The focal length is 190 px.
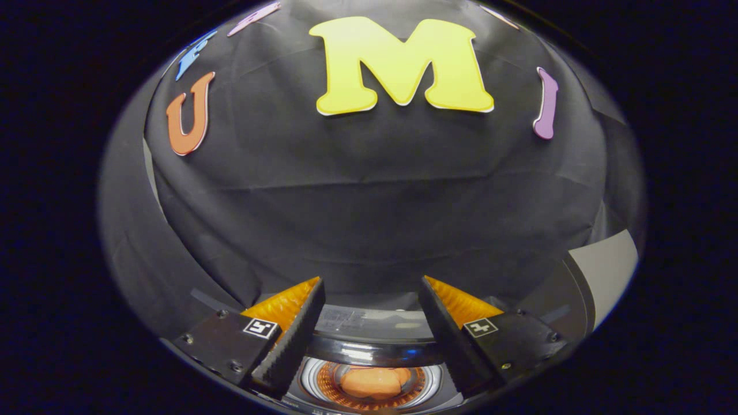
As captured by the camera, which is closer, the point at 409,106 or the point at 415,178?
the point at 409,106

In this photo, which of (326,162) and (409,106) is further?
(326,162)

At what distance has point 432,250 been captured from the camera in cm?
41.8

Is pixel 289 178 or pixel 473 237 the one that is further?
pixel 473 237

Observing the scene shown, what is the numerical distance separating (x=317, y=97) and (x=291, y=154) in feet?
0.407

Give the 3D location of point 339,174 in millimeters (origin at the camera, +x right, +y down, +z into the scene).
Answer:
(-62, -72, 320)

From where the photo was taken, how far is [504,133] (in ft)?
0.858

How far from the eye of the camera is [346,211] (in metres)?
0.366

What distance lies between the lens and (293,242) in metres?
0.416

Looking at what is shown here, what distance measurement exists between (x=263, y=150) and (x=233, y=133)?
0.288ft

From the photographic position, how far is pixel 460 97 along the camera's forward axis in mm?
224

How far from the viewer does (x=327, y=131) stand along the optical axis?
0.878ft

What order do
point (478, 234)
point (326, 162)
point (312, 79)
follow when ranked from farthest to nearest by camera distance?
point (478, 234), point (326, 162), point (312, 79)

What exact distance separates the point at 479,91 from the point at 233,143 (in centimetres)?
46.9

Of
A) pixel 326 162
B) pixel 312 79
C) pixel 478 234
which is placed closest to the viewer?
pixel 312 79

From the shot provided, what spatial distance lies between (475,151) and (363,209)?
9.91 inches

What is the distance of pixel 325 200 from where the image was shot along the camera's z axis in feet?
1.151

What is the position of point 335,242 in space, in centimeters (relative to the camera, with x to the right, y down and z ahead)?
(-8.7, 8.3, 40.9)

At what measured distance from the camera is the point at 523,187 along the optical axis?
33.0 cm

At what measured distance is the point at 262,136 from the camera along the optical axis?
0.861ft

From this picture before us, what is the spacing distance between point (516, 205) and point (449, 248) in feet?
0.695

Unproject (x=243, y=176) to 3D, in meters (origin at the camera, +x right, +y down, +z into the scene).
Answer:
(-0.274, -0.082, 0.310)

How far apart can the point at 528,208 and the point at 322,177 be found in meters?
0.496
